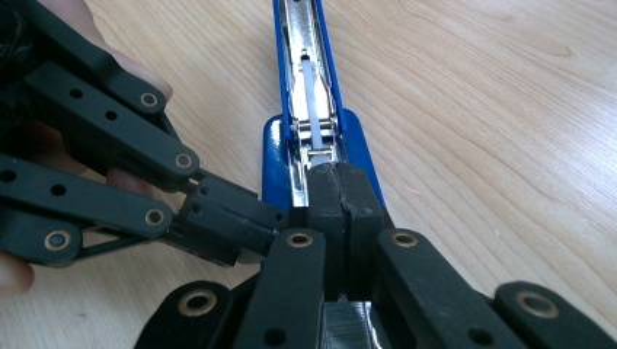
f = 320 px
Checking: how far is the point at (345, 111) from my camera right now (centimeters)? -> 15.8
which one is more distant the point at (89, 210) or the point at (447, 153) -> point at (447, 153)
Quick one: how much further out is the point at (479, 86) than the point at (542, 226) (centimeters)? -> 4.0
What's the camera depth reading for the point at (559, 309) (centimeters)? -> 6.2
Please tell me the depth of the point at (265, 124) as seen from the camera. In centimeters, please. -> 15.9
